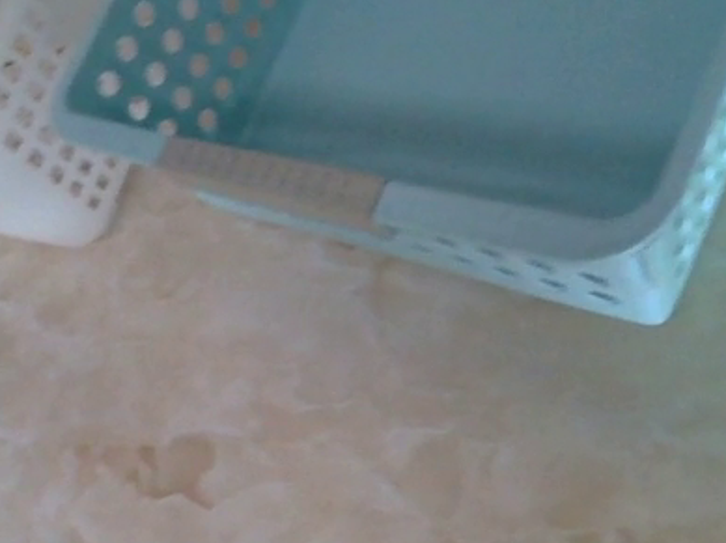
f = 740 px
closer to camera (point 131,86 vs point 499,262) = Point 499,262.
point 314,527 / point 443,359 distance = 0.07 m.
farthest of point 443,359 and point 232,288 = Point 232,288.
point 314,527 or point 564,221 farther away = Point 314,527.
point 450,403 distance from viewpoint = 0.24 m.
